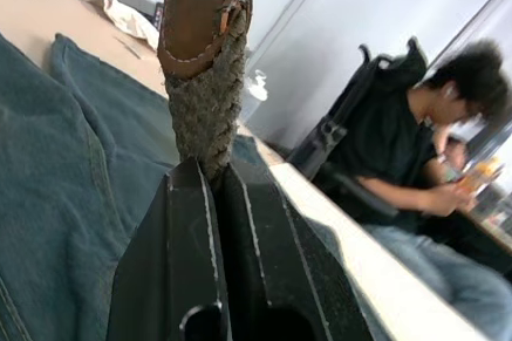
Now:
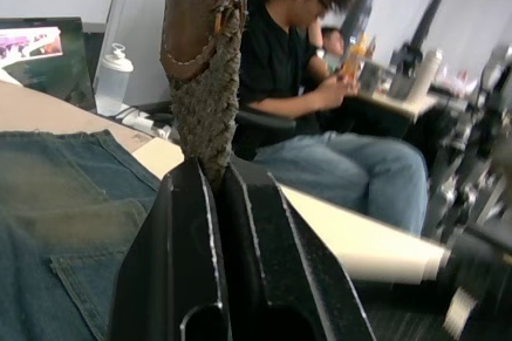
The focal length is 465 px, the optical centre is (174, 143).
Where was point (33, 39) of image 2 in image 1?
hidden
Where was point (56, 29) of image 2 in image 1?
hidden
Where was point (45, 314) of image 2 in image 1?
hidden
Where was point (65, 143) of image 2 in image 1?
hidden
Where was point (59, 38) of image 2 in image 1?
hidden
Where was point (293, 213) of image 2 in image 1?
on the gripper
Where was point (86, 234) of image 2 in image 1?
hidden
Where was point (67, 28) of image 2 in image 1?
hidden
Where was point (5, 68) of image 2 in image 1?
hidden
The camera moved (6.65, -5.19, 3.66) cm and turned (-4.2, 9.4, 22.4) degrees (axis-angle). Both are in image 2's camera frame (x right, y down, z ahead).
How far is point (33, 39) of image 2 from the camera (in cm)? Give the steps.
Same point in image 1: hidden, so can't triangulate
Depth by eye ≈ 90.2 cm
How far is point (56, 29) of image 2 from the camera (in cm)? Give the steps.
Same point in image 1: hidden, so can't triangulate
Depth by eye ≈ 98.4 cm
